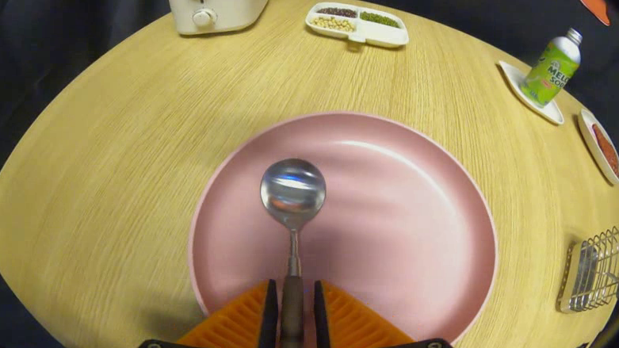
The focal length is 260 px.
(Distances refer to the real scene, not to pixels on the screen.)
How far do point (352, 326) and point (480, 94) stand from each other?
0.356m

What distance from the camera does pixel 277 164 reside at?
185 millimetres

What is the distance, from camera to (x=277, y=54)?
0.959 ft

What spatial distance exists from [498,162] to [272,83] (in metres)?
0.265

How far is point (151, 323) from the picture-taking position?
128 millimetres

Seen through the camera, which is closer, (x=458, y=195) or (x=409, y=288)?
(x=409, y=288)

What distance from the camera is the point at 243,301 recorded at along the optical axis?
0.113 metres

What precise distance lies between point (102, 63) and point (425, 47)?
531 millimetres

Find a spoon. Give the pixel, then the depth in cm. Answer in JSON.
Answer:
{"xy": [292, 202], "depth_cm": 17.3}

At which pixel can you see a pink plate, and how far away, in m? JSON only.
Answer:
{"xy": [403, 219], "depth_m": 0.182}

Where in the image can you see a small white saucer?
(552, 112)

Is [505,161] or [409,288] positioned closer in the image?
[409,288]

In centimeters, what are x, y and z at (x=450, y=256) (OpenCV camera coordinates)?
(10.7, 7.0, 16.6)

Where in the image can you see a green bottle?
(551, 70)

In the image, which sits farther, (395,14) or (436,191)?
(395,14)

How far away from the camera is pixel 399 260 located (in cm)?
16.6

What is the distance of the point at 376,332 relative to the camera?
0.087 metres

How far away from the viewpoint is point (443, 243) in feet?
0.563

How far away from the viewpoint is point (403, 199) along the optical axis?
18.9 cm

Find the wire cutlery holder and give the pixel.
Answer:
[600, 267]

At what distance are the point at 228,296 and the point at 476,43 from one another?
0.642 meters

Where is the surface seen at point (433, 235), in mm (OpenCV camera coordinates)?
(94, 52, 175)
